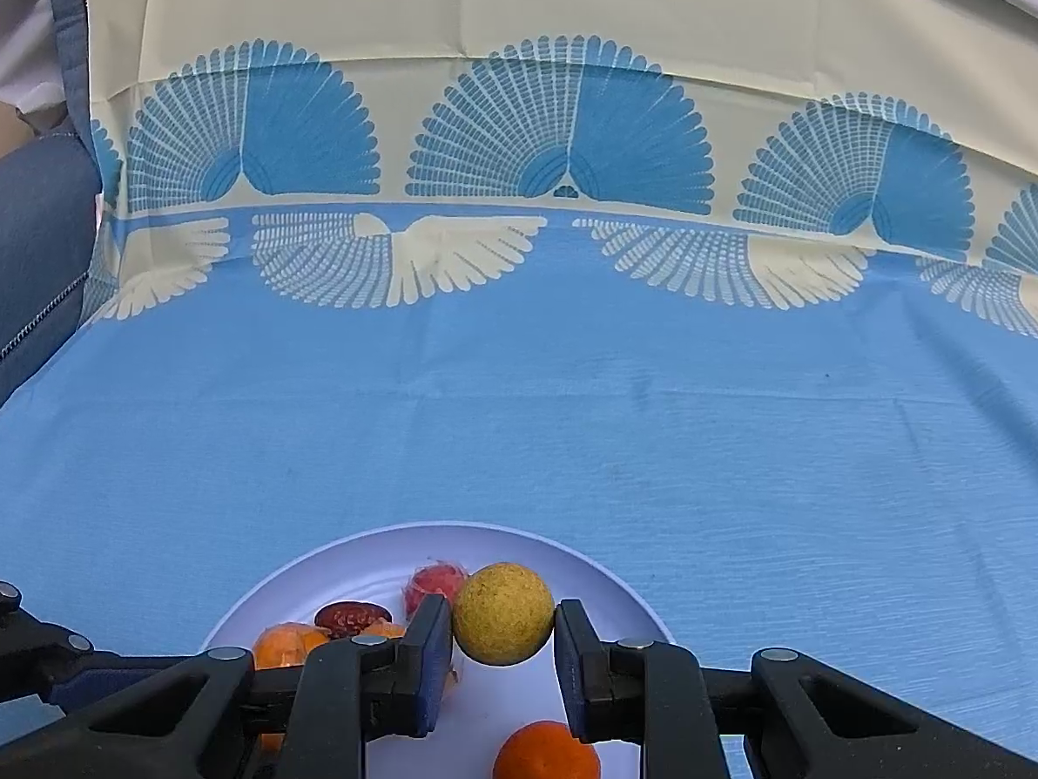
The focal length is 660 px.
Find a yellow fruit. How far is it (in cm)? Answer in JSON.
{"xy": [502, 609], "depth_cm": 14.3}
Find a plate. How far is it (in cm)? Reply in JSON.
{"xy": [371, 566], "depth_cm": 28.9}
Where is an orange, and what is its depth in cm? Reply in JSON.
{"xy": [541, 759], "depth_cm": 20.3}
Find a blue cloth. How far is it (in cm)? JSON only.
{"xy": [908, 491], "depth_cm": 32.1}
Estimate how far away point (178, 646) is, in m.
0.273
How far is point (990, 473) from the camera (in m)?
0.324
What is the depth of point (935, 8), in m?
0.413
